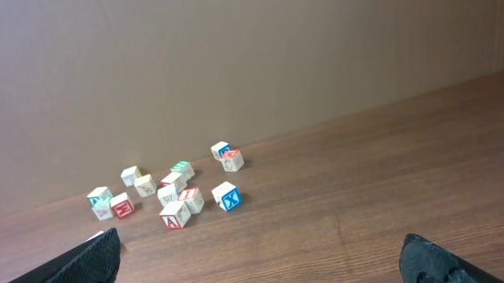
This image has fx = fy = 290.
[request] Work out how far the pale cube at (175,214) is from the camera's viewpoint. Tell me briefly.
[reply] The pale cube at (175,214) lies at roughly 16.7 in from the camera.
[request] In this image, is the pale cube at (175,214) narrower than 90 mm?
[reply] yes
